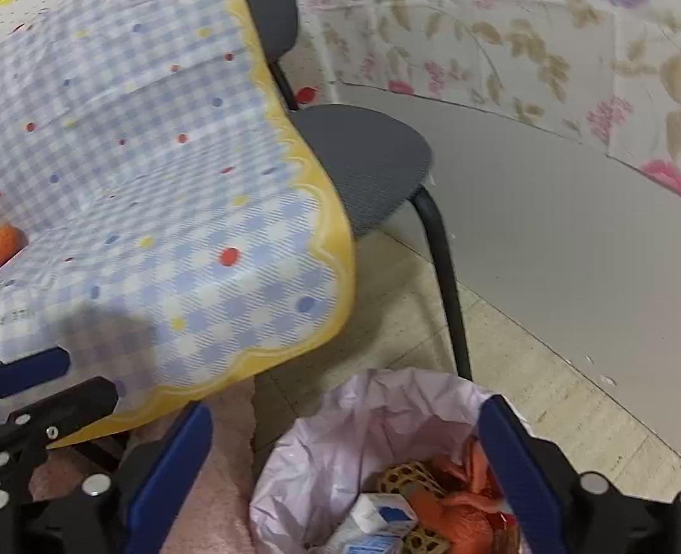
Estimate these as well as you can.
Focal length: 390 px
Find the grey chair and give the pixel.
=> 376,163
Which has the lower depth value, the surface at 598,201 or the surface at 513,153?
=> The surface at 598,201.
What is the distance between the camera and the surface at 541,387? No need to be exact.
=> 61 centimetres.
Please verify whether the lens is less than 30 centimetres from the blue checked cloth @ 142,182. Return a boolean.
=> False
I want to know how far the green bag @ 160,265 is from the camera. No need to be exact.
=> I don't see a green bag.
